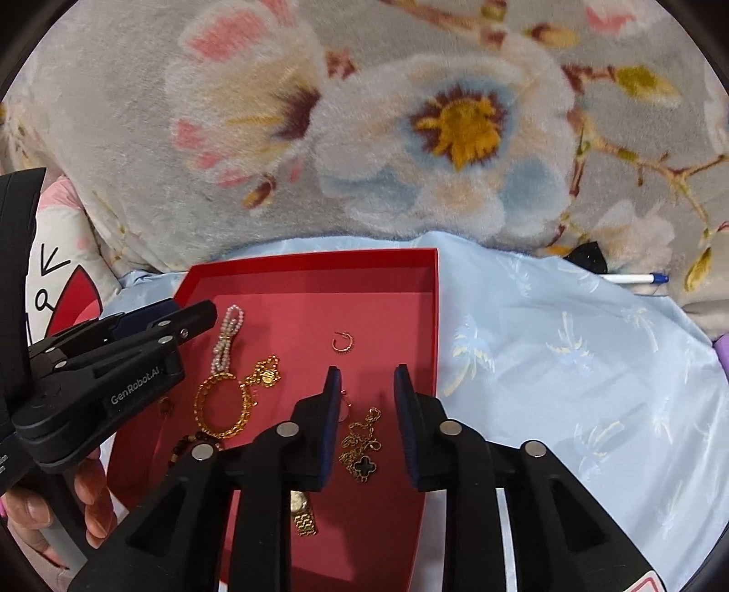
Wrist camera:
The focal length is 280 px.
(1) Let me know the depth of the spot at x=493, y=376.
Solution: Approximately 18.1 cm
(2) Compared with the spot at x=597, y=258, is the spot at x=559, y=487 closer to the camera? Return a boolean.
Solution: True
(3) Can you tell me whether the spot at x=222, y=168 or the spot at x=192, y=455 is closer to the camera?
Solution: The spot at x=192, y=455
(4) Depth to the spot at x=152, y=283, please.
Solution: Approximately 36.2 cm
